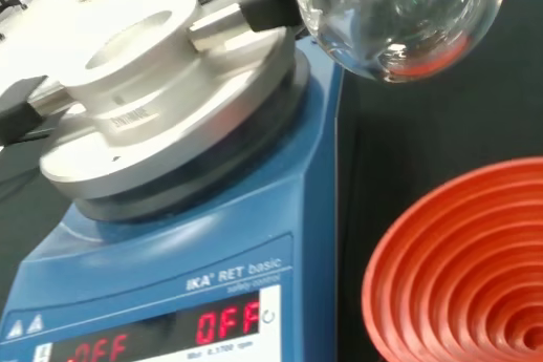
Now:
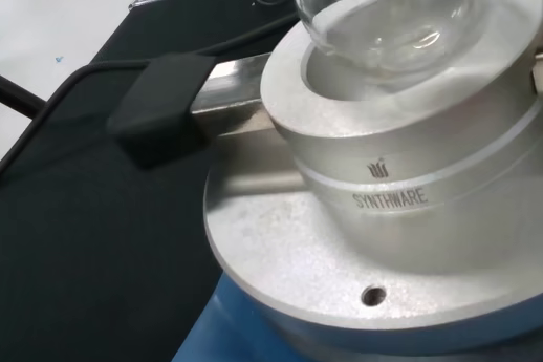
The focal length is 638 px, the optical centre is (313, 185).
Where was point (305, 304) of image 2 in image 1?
[84, 173]
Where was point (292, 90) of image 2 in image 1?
[78, 72]
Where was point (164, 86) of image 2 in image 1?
[14, 93]
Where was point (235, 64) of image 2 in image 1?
[57, 74]
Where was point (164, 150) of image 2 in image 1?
[15, 127]
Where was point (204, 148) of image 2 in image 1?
[41, 124]
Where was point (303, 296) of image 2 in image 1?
[84, 171]
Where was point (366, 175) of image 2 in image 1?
[114, 104]
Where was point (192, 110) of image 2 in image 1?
[29, 100]
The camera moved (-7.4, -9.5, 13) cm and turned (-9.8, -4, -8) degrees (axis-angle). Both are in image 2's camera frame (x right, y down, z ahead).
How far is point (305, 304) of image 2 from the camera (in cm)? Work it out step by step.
In image 1: (84, 173)
Lens distortion: small
Without the rotation = (84, 173) rotated by (9.8, 4, 8) degrees = (140, 35)
Disparity in y = 35 - 304 = -269 px
Pixels from centre = 35 - 185 = -150 px
Depth = (focal length · move down - pixels from centre · move ahead) / disparity = (638 · (-9.5) - (-150) · 13) / (-269) = (-6061 - (-1950)) / (-269) = -4111 / (-269) = 15.3 cm
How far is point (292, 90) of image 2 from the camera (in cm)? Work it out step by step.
In image 1: (78, 72)
Lens distortion: small
Without the rotation = (78, 72) rotated by (9.8, 4, 8) degrees = (143, -71)
Disparity in y = -71 - 90 = -161 px
Pixels from centre = -71 - 185 = -256 px
Depth = (focal length · move down - pixels from centre · move ahead) / disparity = (638 · (-9.5) - (-256) · 13) / (-161) = (-6061 - (-3328)) / (-161) = -2733 / (-161) = 17.0 cm
